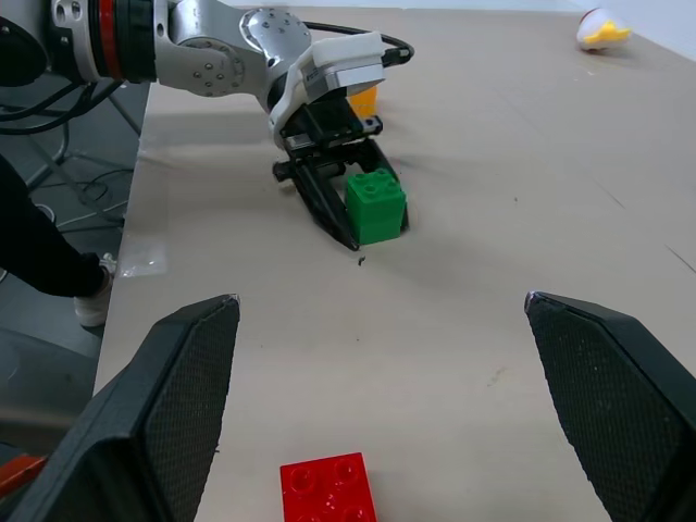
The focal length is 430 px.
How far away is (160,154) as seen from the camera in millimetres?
367

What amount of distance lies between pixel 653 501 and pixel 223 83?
0.327m

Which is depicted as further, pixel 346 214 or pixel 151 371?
pixel 346 214

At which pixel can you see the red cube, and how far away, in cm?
[330, 492], 15.4 cm

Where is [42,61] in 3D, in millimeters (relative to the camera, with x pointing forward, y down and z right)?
(269, -127, -190)

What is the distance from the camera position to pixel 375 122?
1.068 feet

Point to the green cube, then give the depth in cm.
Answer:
[375, 206], 28.1 cm

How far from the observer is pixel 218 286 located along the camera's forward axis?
26.6cm

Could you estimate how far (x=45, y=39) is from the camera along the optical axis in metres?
0.266

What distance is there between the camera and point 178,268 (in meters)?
0.276

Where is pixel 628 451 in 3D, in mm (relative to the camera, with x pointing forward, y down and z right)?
(67, 30, 45)

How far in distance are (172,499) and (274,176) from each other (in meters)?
0.285

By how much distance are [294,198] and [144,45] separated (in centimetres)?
14.4

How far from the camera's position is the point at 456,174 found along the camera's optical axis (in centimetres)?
37.8

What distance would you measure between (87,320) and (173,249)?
0.892 metres

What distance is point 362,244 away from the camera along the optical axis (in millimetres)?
303

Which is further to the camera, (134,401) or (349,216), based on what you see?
(349,216)

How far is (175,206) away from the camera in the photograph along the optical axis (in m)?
0.319

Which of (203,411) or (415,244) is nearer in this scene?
(203,411)
